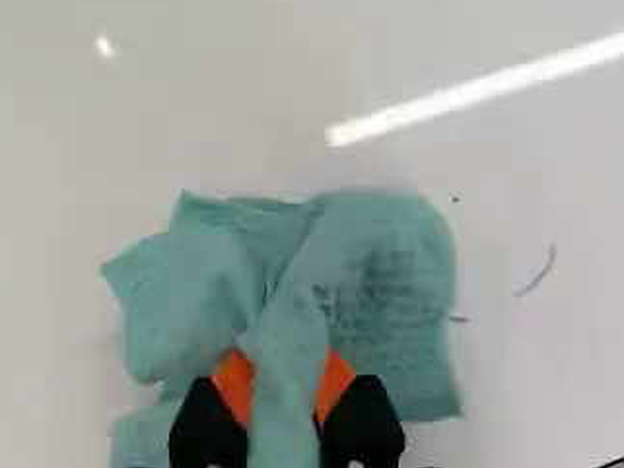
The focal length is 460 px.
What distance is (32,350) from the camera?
0.788ft

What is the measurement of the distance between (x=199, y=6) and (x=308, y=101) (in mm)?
96

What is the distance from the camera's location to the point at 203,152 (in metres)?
0.28

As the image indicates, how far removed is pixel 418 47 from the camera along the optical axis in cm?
30.7

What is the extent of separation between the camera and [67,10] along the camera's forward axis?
30.2 cm

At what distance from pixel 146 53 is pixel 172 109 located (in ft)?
0.14

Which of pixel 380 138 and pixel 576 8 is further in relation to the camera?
pixel 576 8

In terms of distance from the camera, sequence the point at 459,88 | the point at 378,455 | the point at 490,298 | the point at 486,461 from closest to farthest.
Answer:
1. the point at 378,455
2. the point at 486,461
3. the point at 490,298
4. the point at 459,88

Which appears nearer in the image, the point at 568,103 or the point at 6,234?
the point at 6,234

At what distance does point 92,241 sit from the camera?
261 millimetres

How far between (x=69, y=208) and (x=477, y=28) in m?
0.27

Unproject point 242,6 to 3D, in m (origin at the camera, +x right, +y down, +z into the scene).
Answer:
(-0.045, -0.143, 0.309)

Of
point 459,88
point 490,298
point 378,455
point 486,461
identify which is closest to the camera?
point 378,455

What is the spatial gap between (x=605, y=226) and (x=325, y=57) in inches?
7.59

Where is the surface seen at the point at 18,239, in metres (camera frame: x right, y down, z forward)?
(-0.170, 0.003, 0.258)

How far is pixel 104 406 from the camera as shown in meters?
0.23

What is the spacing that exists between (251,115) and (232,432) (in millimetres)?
214

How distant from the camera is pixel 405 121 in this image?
292mm

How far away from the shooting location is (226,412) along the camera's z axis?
120 millimetres

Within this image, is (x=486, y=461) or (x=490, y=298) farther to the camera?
(x=490, y=298)

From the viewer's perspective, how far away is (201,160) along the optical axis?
0.28 meters

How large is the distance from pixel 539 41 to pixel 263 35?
0.562 ft

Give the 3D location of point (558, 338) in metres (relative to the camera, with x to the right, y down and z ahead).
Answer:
(0.135, 0.058, 0.260)
